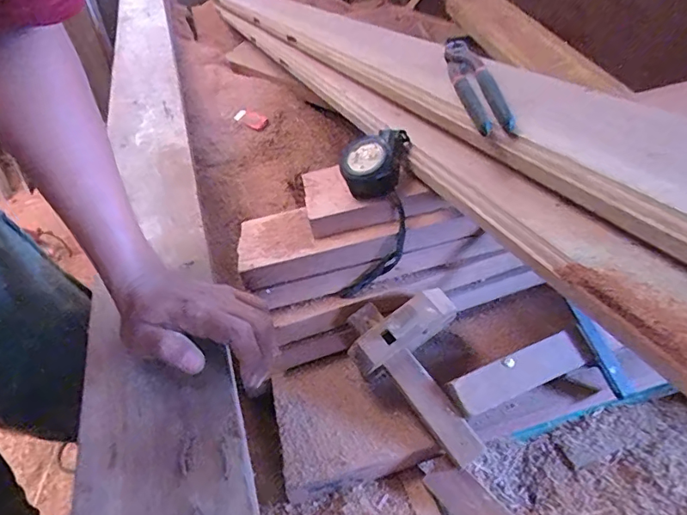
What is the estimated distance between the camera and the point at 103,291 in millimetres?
451

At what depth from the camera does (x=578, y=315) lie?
44.2 centimetres

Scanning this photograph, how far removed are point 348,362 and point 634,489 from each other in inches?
11.68

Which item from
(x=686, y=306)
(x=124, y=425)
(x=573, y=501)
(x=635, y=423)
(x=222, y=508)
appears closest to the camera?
(x=686, y=306)

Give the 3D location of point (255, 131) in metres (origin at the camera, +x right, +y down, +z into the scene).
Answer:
(-0.183, -0.264, 1.030)

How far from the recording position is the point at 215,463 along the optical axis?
1.126 ft

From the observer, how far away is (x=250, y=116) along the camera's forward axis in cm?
105.5

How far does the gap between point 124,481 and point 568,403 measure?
374 mm

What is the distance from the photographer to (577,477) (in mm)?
479

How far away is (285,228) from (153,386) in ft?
0.705

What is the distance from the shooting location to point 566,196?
35.4 cm

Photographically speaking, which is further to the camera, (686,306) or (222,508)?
(222,508)

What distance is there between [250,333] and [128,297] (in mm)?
112

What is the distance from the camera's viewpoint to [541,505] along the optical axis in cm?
46.2

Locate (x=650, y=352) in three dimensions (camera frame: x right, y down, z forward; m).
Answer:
(0.163, 0.051, 0.260)

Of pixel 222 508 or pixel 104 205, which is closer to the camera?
pixel 222 508

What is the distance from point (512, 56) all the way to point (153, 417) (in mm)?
1096

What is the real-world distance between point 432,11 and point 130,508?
1.890 meters

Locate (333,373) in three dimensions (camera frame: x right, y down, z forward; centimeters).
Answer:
(-1.0, 11.8, 49.8)

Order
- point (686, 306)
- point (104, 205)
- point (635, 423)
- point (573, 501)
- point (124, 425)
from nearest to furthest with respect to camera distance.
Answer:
point (686, 306)
point (124, 425)
point (104, 205)
point (573, 501)
point (635, 423)

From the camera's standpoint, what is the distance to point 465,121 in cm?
44.4

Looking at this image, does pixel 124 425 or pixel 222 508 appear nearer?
pixel 222 508

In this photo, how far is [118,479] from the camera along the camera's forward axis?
33.6 cm
